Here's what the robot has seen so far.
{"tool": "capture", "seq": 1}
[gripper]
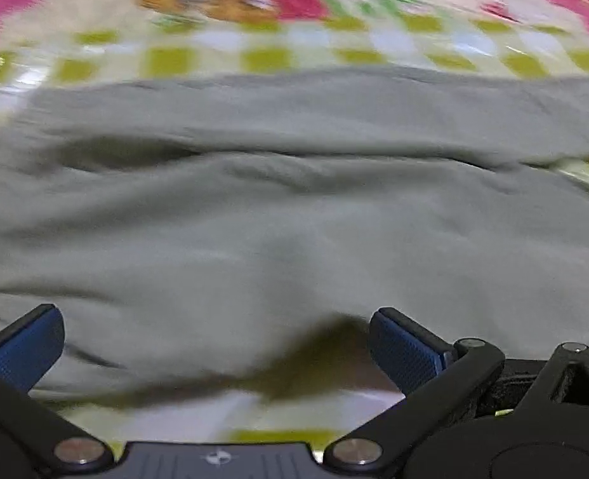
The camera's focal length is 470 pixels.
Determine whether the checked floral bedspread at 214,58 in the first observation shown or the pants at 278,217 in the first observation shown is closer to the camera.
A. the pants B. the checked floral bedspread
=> A. the pants
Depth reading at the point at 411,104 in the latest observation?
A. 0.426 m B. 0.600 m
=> A. 0.426 m
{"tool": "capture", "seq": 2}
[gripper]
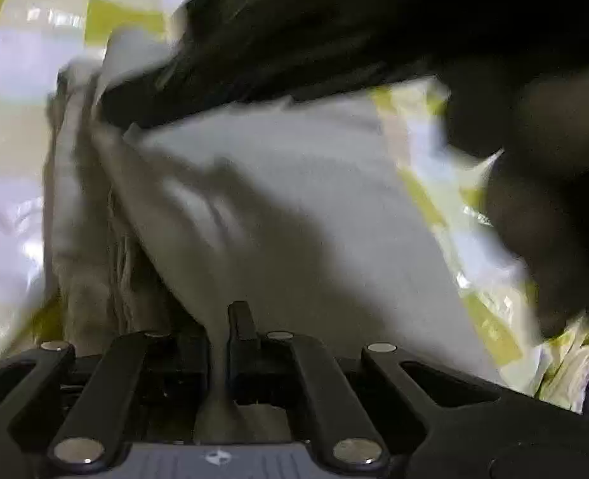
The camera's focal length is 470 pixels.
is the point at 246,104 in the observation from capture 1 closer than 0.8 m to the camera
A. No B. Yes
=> B. Yes
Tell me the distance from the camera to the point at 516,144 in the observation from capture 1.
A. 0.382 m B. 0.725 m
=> A. 0.382 m
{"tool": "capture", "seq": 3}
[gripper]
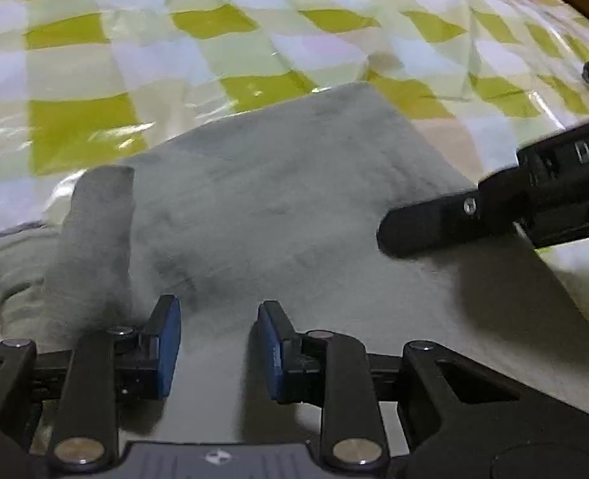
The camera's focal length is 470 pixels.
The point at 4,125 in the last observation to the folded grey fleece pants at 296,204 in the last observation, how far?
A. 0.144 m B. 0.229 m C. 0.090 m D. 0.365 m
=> A. 0.144 m
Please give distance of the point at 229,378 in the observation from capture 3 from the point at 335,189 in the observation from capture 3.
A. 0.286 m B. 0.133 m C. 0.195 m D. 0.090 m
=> D. 0.090 m
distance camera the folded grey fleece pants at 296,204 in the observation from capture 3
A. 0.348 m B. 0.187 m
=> B. 0.187 m
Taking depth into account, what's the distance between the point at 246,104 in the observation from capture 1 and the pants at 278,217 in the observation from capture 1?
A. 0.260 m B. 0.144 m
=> B. 0.144 m
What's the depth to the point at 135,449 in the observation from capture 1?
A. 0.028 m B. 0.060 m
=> B. 0.060 m
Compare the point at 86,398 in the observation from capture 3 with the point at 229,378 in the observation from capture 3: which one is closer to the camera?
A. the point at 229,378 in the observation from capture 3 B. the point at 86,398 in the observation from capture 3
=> B. the point at 86,398 in the observation from capture 3
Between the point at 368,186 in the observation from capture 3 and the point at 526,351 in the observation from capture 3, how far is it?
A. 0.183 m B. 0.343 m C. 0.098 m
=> C. 0.098 m
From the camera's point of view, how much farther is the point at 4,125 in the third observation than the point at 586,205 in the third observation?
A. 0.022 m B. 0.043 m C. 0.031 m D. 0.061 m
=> D. 0.061 m
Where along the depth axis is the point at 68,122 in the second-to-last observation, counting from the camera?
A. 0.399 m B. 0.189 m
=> B. 0.189 m
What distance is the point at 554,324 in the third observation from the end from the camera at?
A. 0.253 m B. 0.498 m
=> A. 0.253 m
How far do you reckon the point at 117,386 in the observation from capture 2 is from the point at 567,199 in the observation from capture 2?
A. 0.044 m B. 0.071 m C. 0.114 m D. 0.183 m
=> C. 0.114 m
